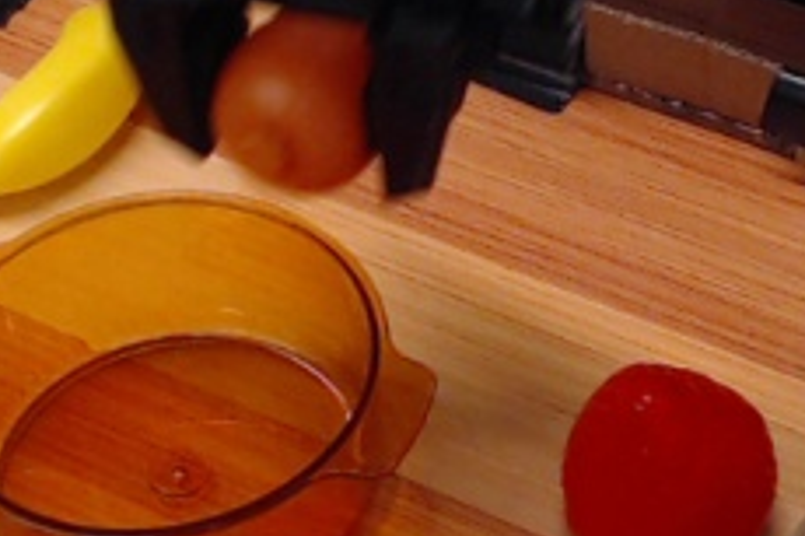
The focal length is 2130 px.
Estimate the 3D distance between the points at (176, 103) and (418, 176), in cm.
4.6
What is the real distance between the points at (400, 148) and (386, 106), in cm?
1.3
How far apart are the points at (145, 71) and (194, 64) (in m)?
0.009
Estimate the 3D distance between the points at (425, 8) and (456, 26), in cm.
0.6
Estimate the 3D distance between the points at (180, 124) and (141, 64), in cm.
1.8
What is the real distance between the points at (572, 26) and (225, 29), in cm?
7.6
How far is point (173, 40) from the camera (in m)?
0.373
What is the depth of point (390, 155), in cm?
38.6
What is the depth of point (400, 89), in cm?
36.7
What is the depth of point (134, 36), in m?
0.375
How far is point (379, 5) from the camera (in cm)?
36.5
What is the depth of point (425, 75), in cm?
36.2
